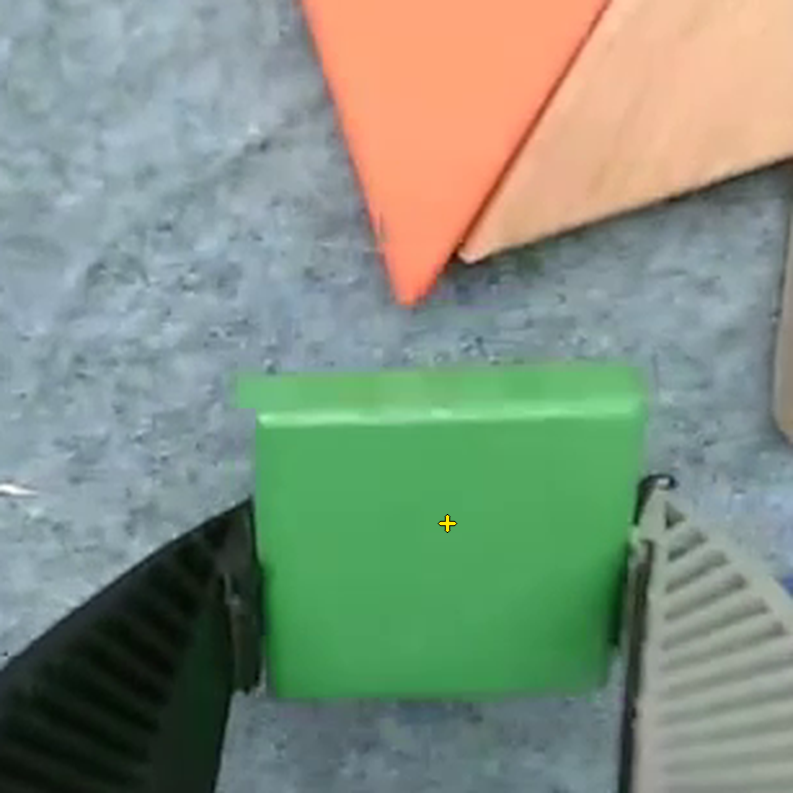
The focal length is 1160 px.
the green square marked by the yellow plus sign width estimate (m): 0.038
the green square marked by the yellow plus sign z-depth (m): 0.118
